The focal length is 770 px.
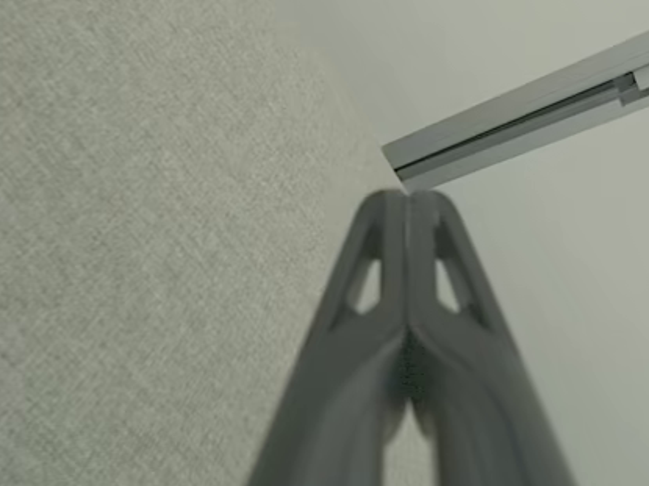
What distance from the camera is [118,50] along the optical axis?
10.23 inches

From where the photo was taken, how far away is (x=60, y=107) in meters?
0.229

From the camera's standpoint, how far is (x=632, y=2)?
0.612m

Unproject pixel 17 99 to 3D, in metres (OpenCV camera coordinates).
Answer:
(-0.084, -0.040, 0.218)

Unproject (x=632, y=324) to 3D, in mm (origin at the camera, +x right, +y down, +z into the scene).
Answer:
(326, 88, 790)

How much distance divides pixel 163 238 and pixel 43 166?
0.044 metres

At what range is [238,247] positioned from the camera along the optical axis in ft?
0.899

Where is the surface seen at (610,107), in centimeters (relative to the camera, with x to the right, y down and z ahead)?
(26.6, -12.6, 67.9)

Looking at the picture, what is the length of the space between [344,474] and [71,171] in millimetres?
178

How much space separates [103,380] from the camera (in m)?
0.210

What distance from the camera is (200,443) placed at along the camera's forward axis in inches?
9.03

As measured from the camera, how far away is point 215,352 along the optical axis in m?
0.247

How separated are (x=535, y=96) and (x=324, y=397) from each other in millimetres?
663

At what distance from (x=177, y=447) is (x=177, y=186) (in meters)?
0.084

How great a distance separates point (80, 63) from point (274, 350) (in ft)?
0.371

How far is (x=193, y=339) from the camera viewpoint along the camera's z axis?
24.1cm

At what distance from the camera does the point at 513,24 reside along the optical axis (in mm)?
651
